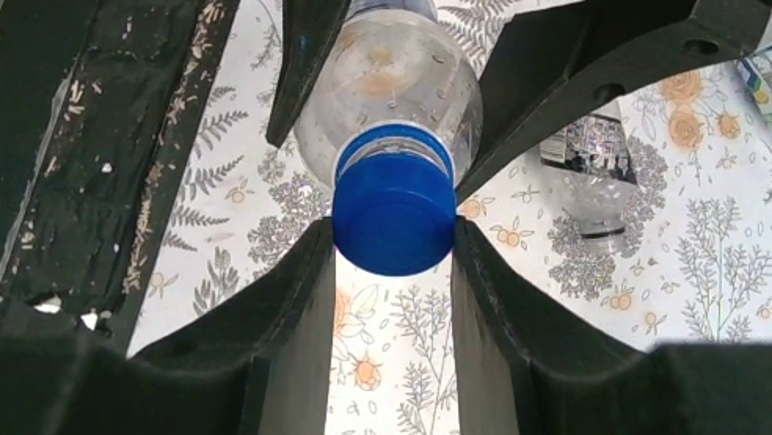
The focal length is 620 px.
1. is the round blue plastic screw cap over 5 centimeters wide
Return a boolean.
false
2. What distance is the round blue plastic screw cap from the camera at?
About 13.8 centimeters.
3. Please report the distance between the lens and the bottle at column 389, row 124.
Somewhere near 16.1 centimeters.
